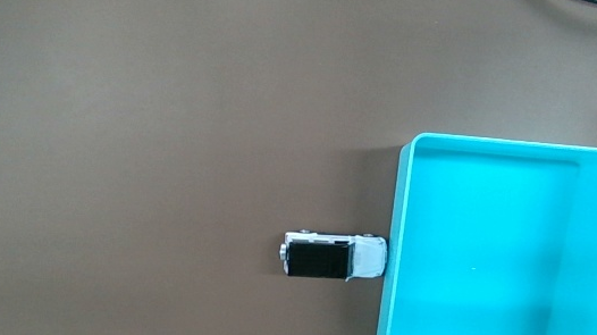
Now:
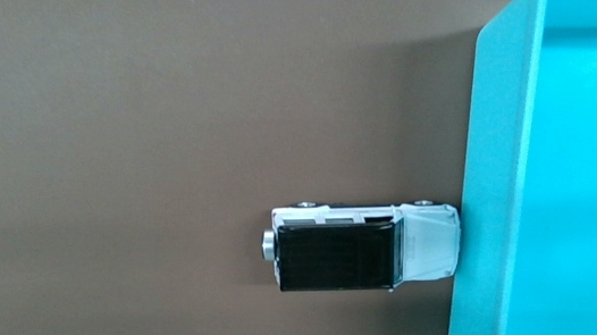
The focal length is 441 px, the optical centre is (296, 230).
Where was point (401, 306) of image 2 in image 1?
[353, 292]
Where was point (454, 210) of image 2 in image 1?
[383, 240]
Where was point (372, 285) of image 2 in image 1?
[336, 277]
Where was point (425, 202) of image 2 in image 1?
[369, 235]
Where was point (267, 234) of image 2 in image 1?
[282, 246]
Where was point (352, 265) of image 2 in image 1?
[326, 264]
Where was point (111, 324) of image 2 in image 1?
[187, 291]
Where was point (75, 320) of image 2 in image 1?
[166, 287]
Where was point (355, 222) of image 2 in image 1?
[329, 242]
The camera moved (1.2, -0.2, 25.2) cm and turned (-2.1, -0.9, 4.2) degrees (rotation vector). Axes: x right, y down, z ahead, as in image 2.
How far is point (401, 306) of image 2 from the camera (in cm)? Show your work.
Same point in image 1: (353, 292)
Lens distortion: small
Corrected for the turn = (353, 292) rotated by (2.1, 0.9, -4.2) degrees = (364, 271)
Disparity in x = 364 - 401 = -37 px
Pixels from centre = 364 - 296 = 68 px
Depth = (focal length * move right - pixels from centre * move ahead) / disparity = (441 * 1.2 - 68 * 25.2) / (-37) = (529.2 - 1713.6) / (-37) = -1184.4 / (-37) = 32.0 cm
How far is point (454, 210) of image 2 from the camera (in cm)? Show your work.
Same point in image 1: (383, 240)
Lens distortion: small
Corrected for the turn = (383, 240) rotated by (2.1, 0.9, -4.2) degrees = (390, 217)
Disparity in x = 390 - 454 = -64 px
Pixels from centre = 390 - 296 = 94 px
Depth = (focal length * move right - pixels from centre * move ahead) / disparity = (441 * 1.2 - 94 * 25.2) / (-64) = (529.2 - 2368.8) / (-64) = -1839.6 / (-64) = 28.7 cm
